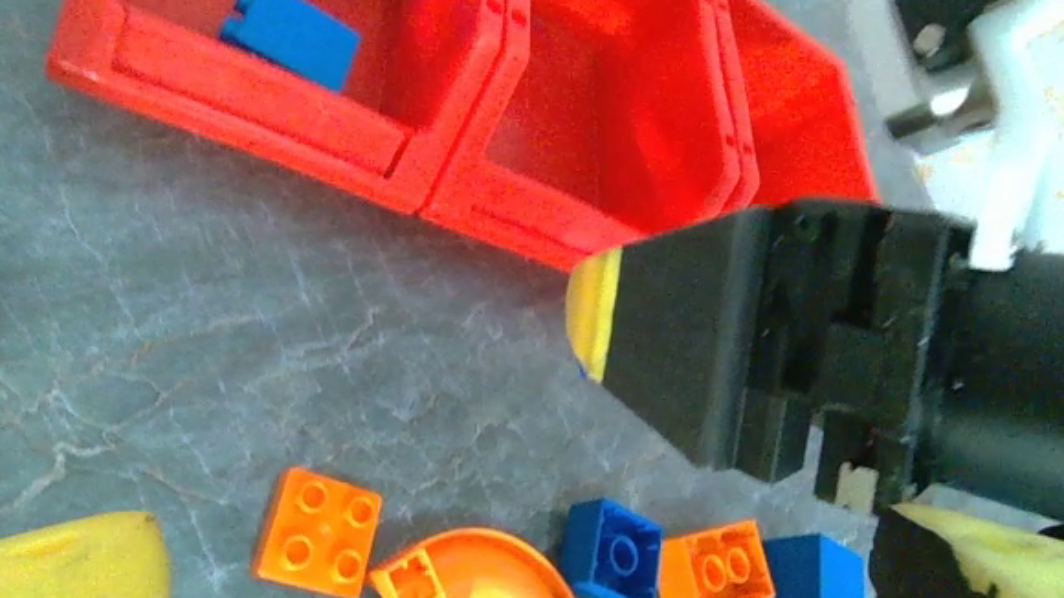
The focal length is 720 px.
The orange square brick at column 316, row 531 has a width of 3.3 cm.
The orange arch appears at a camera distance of 23.4 cm.
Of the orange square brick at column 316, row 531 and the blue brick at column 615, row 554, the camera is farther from the blue brick.
